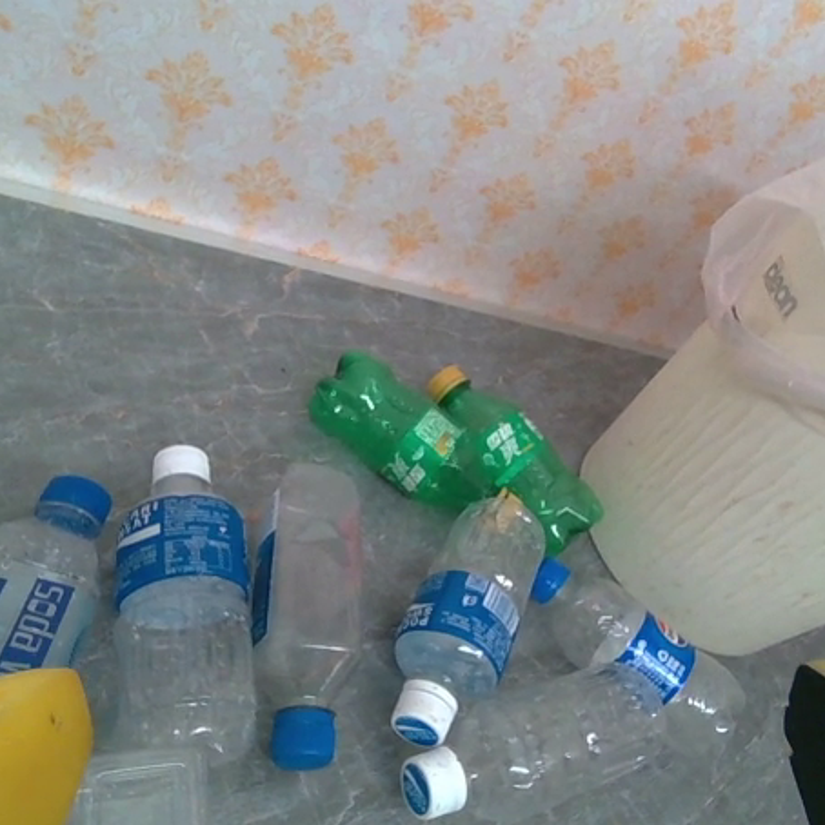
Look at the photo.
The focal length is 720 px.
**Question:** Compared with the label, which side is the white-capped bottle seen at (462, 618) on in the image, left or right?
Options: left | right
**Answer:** right

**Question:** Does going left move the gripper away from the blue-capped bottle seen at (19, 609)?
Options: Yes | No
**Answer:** No

